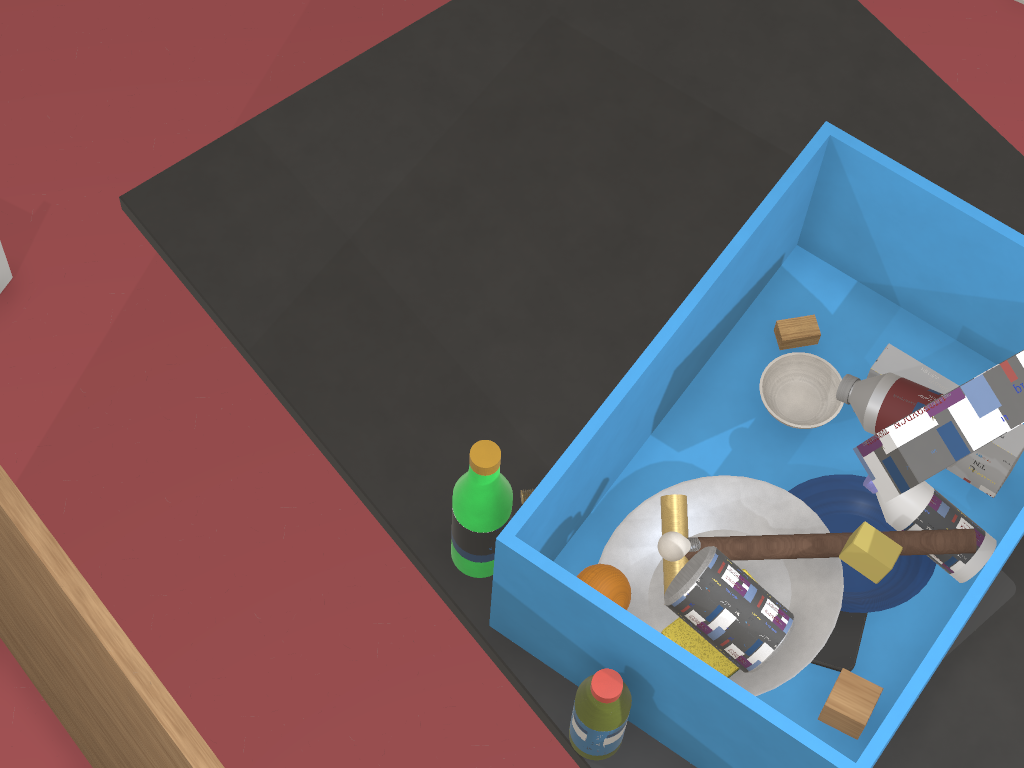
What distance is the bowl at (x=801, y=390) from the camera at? 2.25 m
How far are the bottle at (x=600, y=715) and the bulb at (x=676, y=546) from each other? 0.19 m
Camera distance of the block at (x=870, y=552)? 2.01 m
